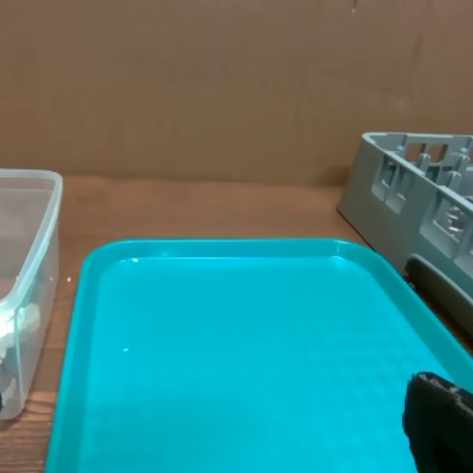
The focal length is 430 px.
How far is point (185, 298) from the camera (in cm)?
38.4
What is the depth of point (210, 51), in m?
0.537
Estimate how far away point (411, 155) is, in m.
0.560
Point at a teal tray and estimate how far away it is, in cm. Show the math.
Pixel: (252, 342)
Opposite edges: (66, 356), (468, 356)
Apparent size = 468 - 66 = 402 px
Actual size ≈ 30.0 cm
Distance from the camera = focal length × actual size / apparent size = 430 × 30.0 / 402 = 32.1 cm
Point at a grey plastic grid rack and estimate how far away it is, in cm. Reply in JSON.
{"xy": [443, 210], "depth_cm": 39.3}
